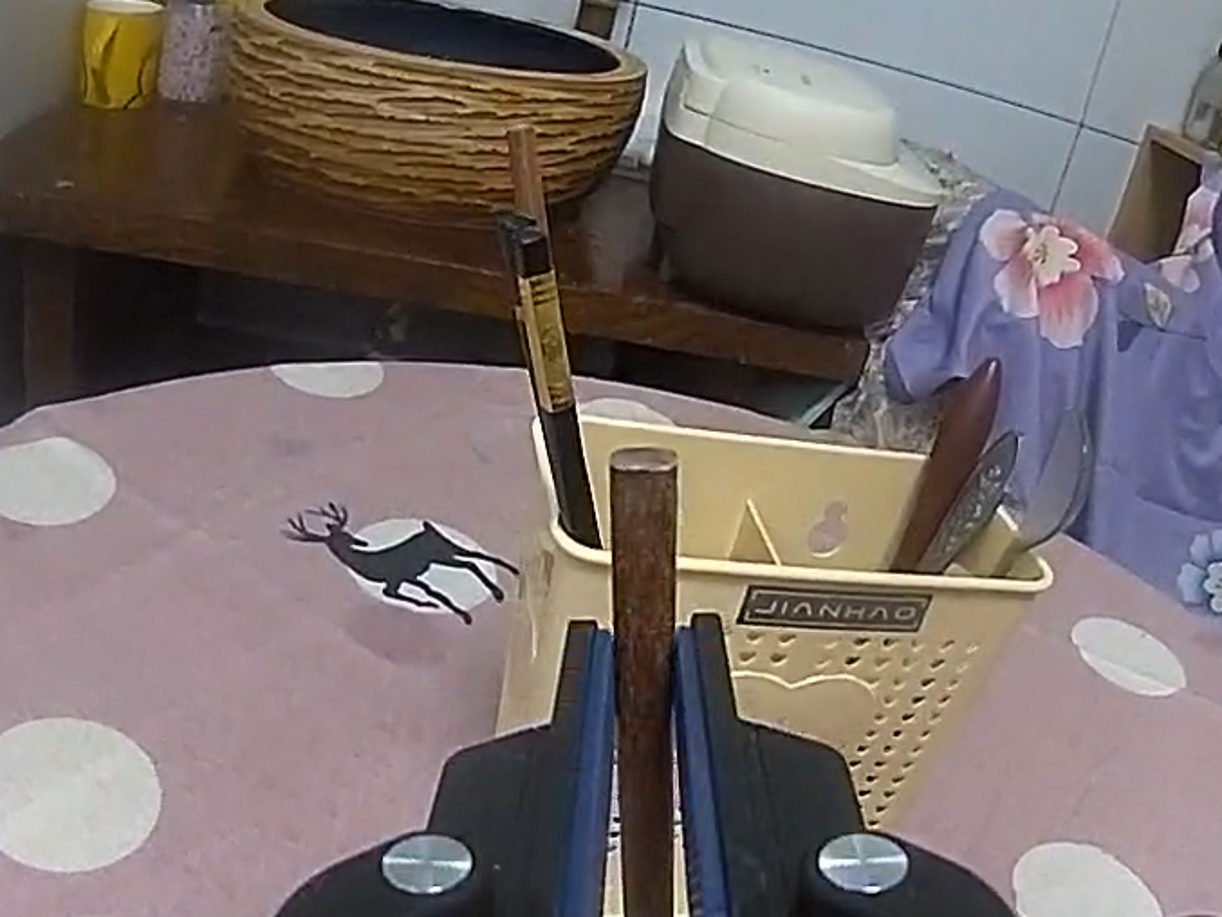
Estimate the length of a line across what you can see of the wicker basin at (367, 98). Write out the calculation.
Actual size ≈ 34.0 cm
Edge pixels: (230, 69), (621, 147)
Apparent size = sqrt((621 - 230)^2 + (147 - 69)^2) = 399 px
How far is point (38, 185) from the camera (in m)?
0.80
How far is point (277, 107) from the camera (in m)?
0.85
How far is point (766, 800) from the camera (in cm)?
9.0
